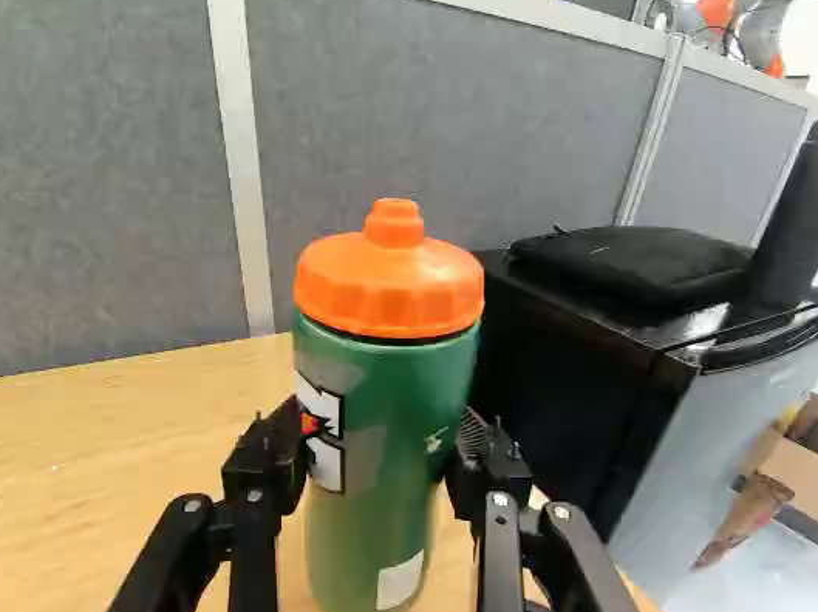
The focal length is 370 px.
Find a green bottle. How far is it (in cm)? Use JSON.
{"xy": [370, 535], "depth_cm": 15.4}
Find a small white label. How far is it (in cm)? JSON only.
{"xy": [402, 581], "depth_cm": 17.9}
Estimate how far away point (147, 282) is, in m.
0.501
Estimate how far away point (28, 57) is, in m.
0.361
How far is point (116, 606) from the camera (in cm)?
9.0
